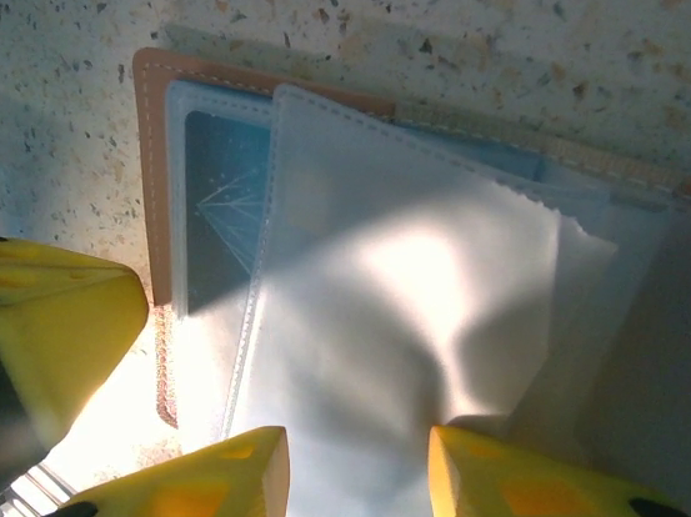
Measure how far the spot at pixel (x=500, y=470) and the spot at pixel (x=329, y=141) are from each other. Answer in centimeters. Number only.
5.7
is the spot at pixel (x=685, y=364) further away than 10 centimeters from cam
no
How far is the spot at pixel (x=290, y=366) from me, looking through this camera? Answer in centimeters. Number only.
10.2
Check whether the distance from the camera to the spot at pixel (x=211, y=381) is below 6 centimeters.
no
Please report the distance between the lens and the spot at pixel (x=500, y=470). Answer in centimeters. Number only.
7.0
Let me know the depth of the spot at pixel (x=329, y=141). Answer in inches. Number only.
3.1
